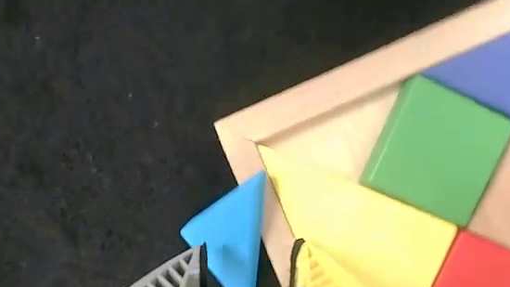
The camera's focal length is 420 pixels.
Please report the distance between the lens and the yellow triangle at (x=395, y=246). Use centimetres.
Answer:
13.9 cm.
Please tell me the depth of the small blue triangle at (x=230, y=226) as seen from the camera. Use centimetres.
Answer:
13.1 cm.
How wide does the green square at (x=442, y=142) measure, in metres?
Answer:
0.037 m.
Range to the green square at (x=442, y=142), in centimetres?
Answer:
13.1 cm.
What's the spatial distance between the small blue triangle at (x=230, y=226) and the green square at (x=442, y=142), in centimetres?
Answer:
7.1 cm.
